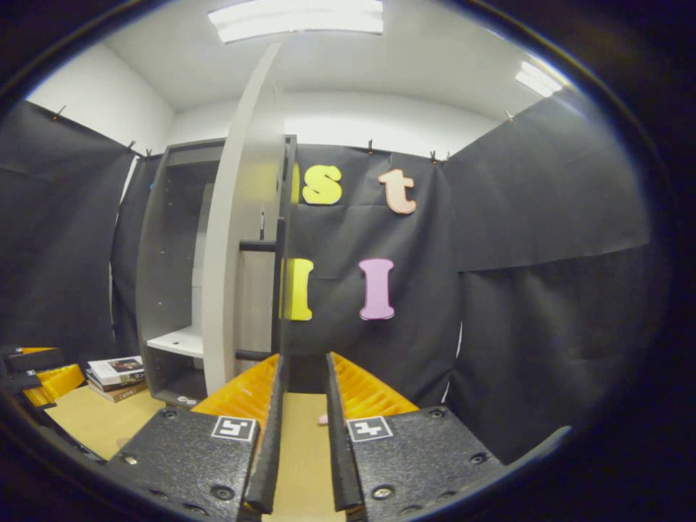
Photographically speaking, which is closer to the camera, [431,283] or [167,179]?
[167,179]

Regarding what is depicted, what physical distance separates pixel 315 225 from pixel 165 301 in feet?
2.56

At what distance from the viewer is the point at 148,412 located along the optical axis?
0.38 metres

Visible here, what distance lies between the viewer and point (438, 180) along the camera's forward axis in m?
1.18

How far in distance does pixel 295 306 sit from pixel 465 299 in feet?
2.65

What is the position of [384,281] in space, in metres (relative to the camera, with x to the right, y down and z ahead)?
(0.171, 0.106, 1.058)

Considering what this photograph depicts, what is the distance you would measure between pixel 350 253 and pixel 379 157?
0.68m

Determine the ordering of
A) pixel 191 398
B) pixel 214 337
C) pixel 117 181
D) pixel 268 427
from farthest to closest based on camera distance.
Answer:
pixel 117 181 > pixel 191 398 > pixel 214 337 > pixel 268 427

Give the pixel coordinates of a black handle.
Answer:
(278,290)

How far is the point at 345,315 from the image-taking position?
1041 millimetres

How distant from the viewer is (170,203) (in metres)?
0.53

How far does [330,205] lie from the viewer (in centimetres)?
114.7

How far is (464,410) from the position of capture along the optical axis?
2.616 ft

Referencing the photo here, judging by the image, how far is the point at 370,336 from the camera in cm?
103.2

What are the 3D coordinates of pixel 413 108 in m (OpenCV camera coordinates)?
(0.537, -1.215, 1.275)

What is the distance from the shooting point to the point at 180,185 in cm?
56.9

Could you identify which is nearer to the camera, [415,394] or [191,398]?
[191,398]

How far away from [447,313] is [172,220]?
47.77 inches
